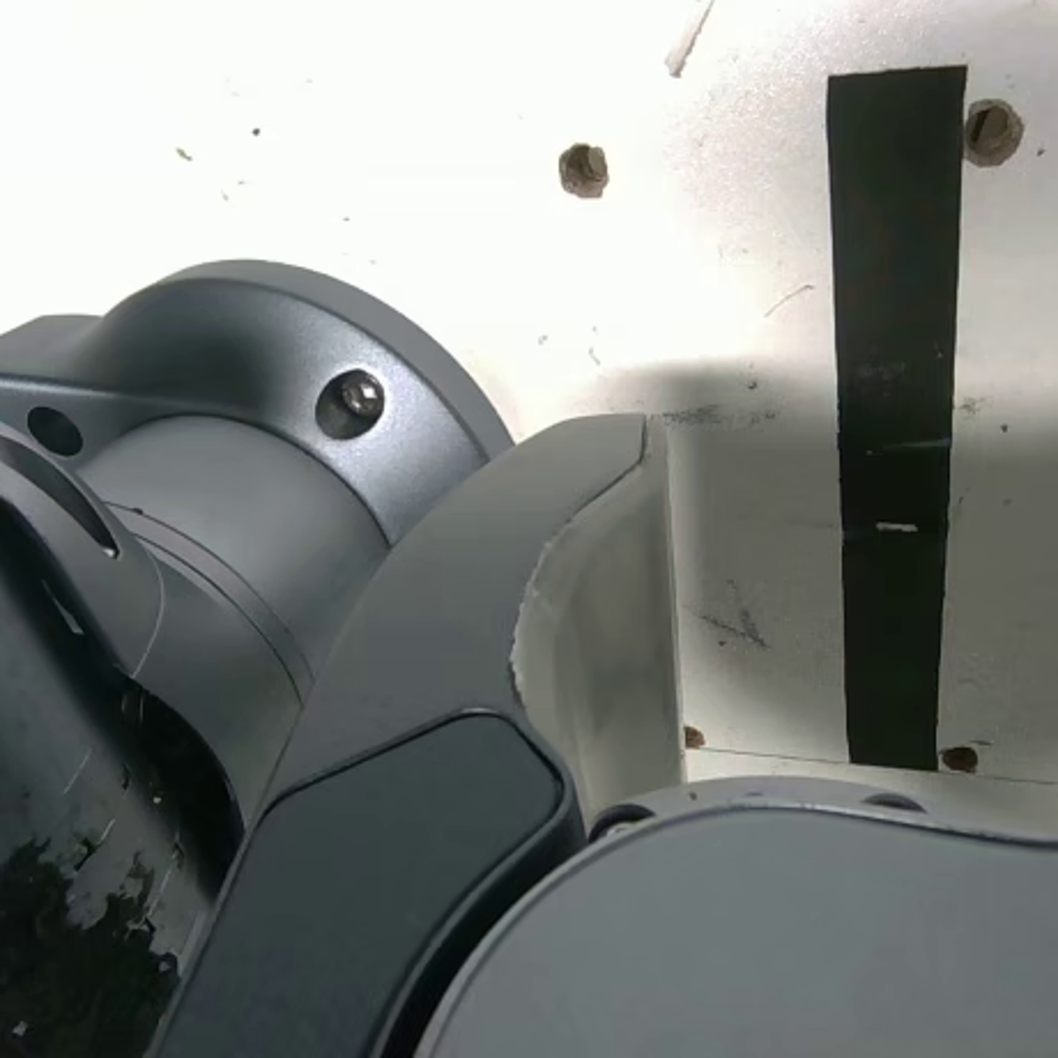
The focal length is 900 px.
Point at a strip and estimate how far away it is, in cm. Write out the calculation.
Position in the image: (893, 415)
Endpoints: (838, 418), (951, 418)
Apparent size = 951 - 838 = 113 px
Physical size ≈ 2.0 cm
Distance = focal length * physical size / apparent size = 900 * 2.0 / 113 = 15.9 cm
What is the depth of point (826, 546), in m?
0.181
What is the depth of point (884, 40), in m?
0.129
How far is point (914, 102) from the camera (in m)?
0.133
